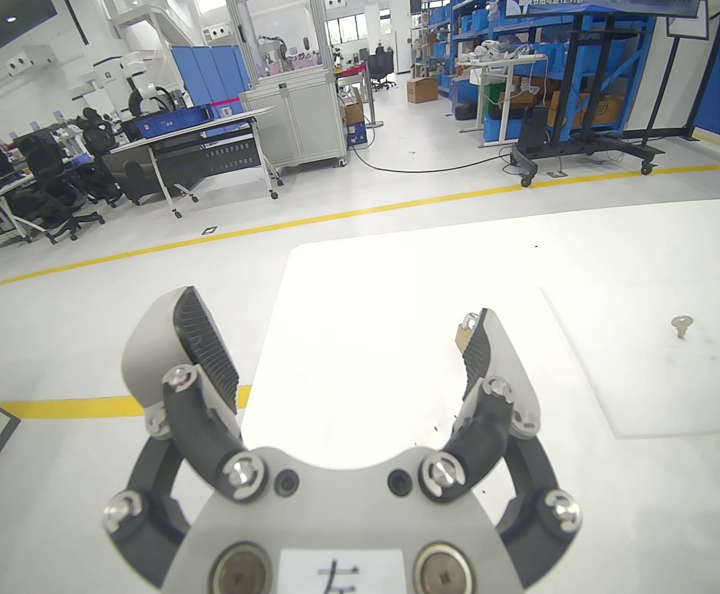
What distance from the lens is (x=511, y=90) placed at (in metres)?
2.10

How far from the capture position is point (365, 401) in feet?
0.95

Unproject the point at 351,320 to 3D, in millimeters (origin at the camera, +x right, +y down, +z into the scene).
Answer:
(1, 30, 371)

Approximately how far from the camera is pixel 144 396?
0.272 feet

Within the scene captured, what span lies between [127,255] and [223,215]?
0.88 metres

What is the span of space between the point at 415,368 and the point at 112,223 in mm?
3923

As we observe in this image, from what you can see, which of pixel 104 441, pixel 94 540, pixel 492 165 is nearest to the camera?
pixel 94 540

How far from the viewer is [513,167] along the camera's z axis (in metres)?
2.15

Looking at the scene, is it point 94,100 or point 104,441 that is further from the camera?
point 94,100

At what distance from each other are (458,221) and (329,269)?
1539 mm

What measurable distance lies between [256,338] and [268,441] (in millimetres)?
1093

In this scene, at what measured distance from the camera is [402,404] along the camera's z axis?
0.28 m

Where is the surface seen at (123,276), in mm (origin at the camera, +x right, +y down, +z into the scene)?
(-1729, -164, 1973)

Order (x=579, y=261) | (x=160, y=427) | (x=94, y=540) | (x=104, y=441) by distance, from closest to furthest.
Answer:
(x=160, y=427) < (x=579, y=261) < (x=94, y=540) < (x=104, y=441)

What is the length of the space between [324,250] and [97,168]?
4.34 metres

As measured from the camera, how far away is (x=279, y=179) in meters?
2.80

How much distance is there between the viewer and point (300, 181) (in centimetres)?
273.7

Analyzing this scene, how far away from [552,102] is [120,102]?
4164 mm

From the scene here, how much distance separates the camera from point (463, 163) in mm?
2357

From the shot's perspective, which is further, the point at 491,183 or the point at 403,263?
the point at 491,183

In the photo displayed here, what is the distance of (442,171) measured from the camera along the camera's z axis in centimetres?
231.2

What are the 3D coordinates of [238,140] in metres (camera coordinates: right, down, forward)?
(-1.018, -1.432, 2.388)

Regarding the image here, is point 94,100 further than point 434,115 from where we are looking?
No
